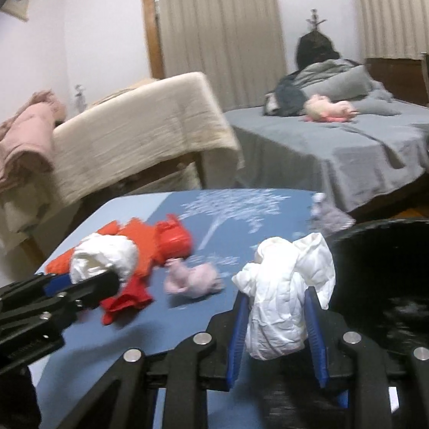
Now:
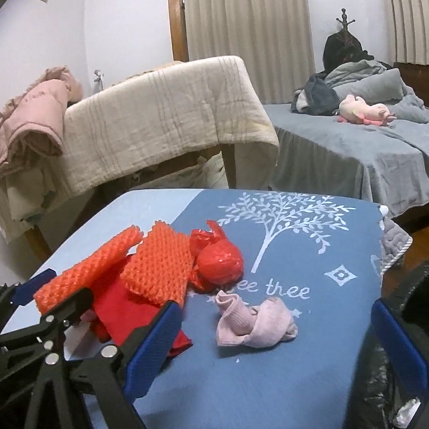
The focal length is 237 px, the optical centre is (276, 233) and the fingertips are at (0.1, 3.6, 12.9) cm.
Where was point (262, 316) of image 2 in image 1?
[194, 272]
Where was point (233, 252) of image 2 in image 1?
[183, 234]
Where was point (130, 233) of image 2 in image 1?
[111, 227]
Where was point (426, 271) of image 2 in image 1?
[333, 241]
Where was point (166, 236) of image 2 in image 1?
[138, 228]
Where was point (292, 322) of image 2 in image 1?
[219, 277]
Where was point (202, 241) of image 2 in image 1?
[162, 228]
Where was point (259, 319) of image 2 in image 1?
[192, 274]
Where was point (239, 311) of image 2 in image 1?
[178, 269]
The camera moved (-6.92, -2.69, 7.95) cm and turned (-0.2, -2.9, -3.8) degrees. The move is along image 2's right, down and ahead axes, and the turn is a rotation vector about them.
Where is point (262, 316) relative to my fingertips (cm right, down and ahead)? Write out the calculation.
Match in image 1: (194, 272)
Lens distortion: too large to triangulate
Estimated depth ≈ 17.4 cm
Right of the camera ≈ -1.1 cm
Down from the camera ≈ 6.4 cm
From the fingertips = (right, down, depth) - fingertips = (-1.1, 6.4, 17.4) - (0.1, 3.6, 12.9) = (-1.2, 2.8, 4.5) cm
Between the fingers? no
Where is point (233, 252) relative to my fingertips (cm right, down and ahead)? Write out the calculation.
Match in image 1: (183, 234)
Lens distortion: too large to triangulate
Estimated depth ≈ 23.9 cm
Right of the camera = (x - centre x) · depth / focal length = (233 - 276) · 23.9 / 237 = -4.3 cm
Down from the camera = (y - centre y) · depth / focal length = (252 - 233) · 23.9 / 237 = 1.9 cm
From the fingertips = (right, down, depth) - fingertips = (-4.3, 1.9, 23.9) - (0.1, 3.6, 12.9) = (-4.4, -1.7, 11.0) cm
Between the fingers? no
